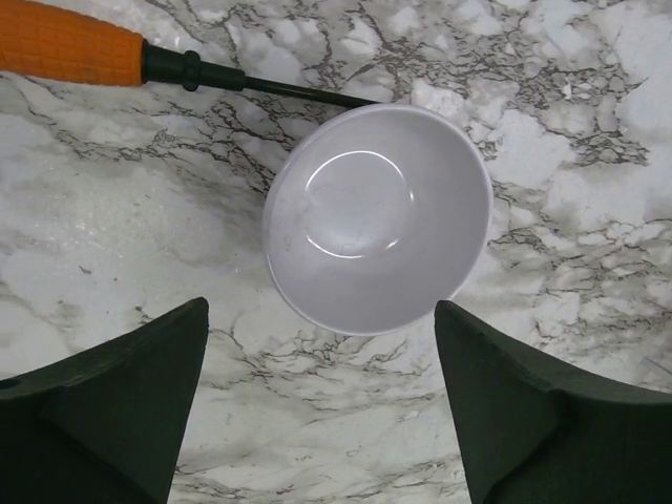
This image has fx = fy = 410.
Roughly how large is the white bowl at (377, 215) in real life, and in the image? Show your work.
Actual size: about 10.7 cm
Edges: (320, 325), (432, 113)
Apparent size = sqrt((432 - 320)^2 + (325 - 113)^2) = 240 px
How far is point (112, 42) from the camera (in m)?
0.159
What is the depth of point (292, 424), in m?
0.287
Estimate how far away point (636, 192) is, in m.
0.287
